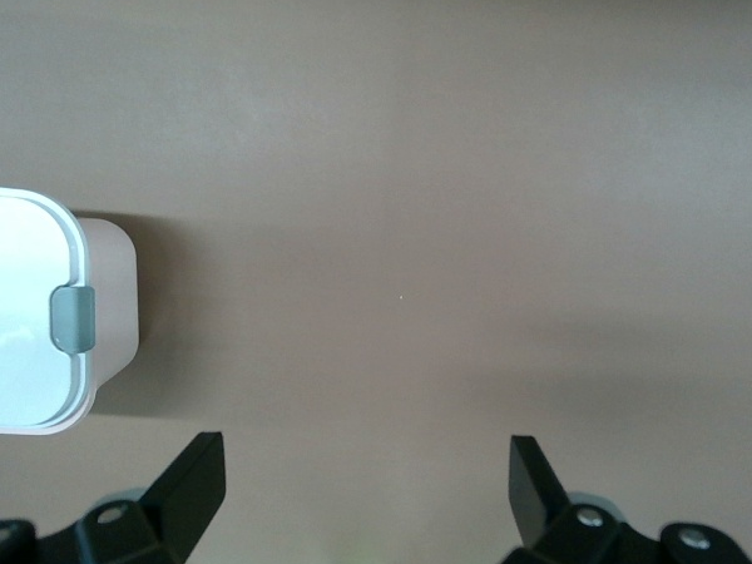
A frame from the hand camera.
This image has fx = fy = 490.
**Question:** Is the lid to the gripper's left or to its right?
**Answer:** Left

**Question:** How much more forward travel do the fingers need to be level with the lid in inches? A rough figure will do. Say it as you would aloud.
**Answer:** Twelve inches

